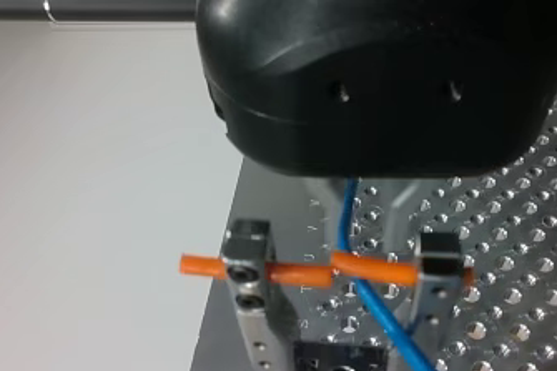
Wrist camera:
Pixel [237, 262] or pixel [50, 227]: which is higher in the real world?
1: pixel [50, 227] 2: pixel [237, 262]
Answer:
2
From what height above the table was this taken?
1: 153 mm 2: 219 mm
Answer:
2
